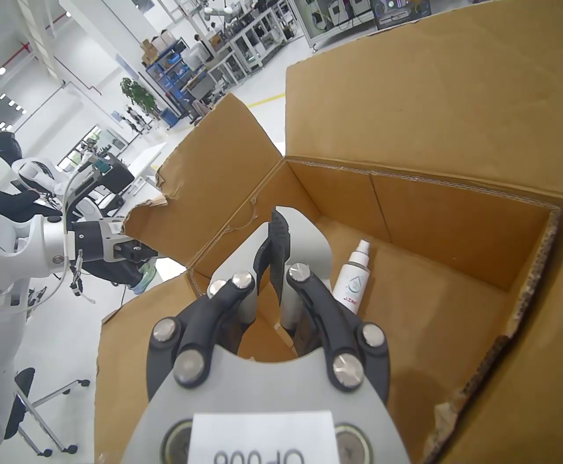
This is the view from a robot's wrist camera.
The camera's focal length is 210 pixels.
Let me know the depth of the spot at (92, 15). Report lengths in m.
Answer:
The depth of the spot at (92, 15) is 4.041 metres.
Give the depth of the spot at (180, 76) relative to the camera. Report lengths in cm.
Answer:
From the viewpoint of this photo, the spot at (180, 76) is 475.6 centimetres away.
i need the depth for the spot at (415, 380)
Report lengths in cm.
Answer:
From the lens, the spot at (415, 380) is about 21.9 centimetres away.
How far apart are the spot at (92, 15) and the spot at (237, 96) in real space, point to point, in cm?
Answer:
The spot at (237, 96) lies at a distance from the spot at (92, 15) of about 400.9 centimetres.
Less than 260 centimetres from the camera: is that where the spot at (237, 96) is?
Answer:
No
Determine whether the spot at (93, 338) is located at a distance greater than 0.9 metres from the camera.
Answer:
Yes
